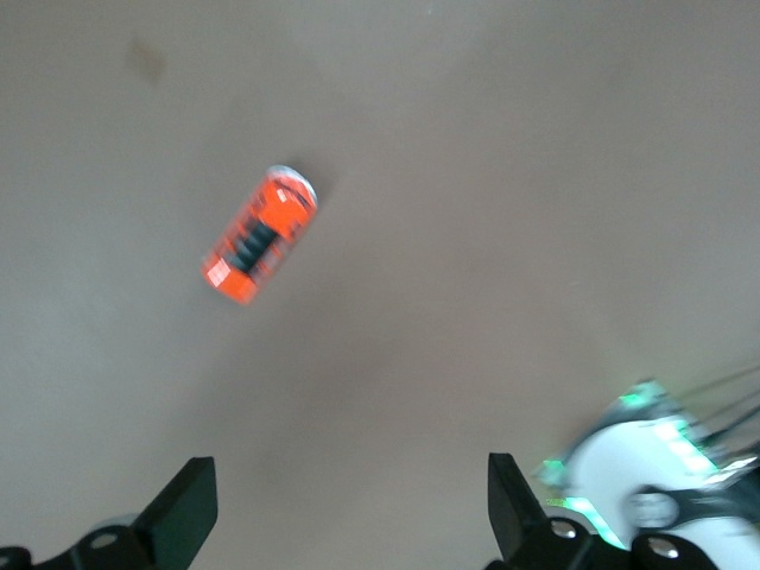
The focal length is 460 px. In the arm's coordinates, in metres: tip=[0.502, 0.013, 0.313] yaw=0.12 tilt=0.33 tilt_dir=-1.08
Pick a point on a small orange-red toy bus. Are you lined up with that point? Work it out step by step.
Small orange-red toy bus: pixel (276, 216)
Spot straight below the gripper: (332, 233)
Offset right in the picture ≈ -0.048 m
Offset up in the picture ≈ 0.030 m
Picture right, in the arm's axes = (cos(yaw), sin(yaw)) = (cos(0.12), sin(0.12)) = (0.993, 0.120)
Picture up, in the arm's axes = (-sin(yaw), cos(yaw)) = (-0.120, 0.993)
Move = offset right · picture right + offset up · picture up = -0.048 · (0.993, 0.120) + 0.030 · (-0.120, 0.993) = (-0.051, 0.024) m
New position = tip + move = (0.502, 0.013) + (-0.051, 0.024) = (0.451, 0.037) m
Distance to move = √((-0.051)² + 0.024²) = 0.056 m
Lined up (within 0.02 m)? 0.056 ≥ 0.02, so no
